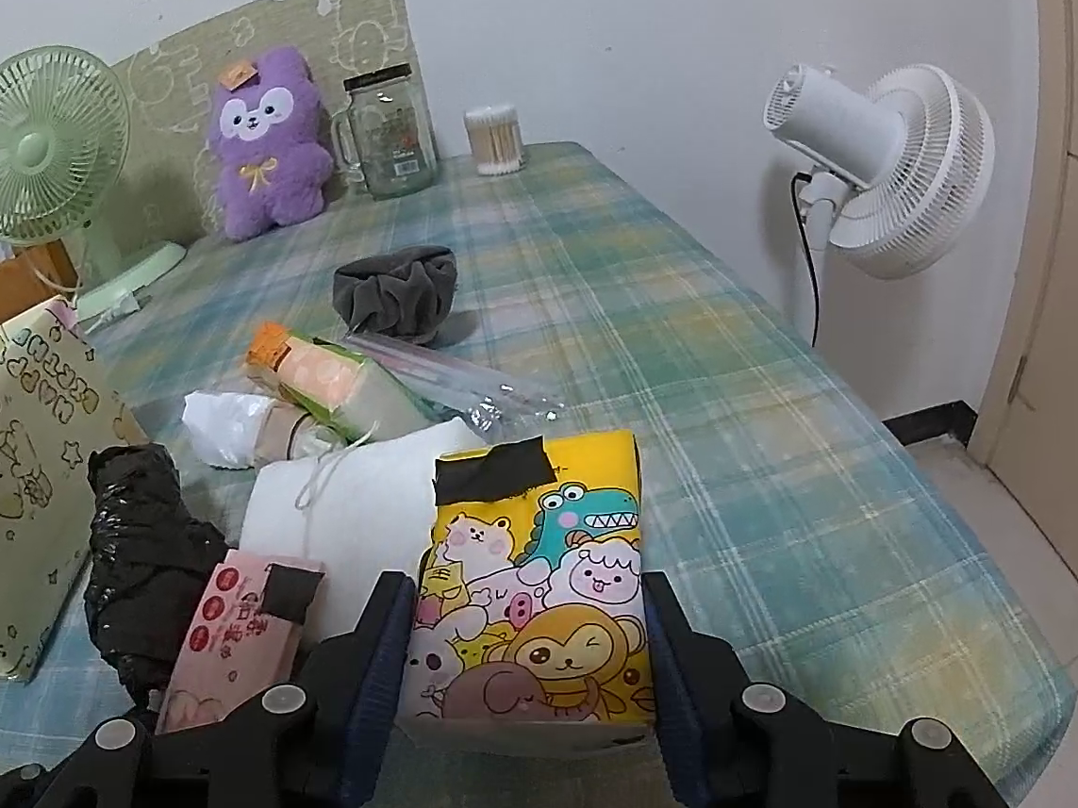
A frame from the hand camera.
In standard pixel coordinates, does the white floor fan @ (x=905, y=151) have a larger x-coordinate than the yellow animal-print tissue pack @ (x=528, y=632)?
yes
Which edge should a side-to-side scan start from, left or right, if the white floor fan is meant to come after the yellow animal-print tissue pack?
left
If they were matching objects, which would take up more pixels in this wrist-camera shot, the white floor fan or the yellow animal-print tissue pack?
the yellow animal-print tissue pack
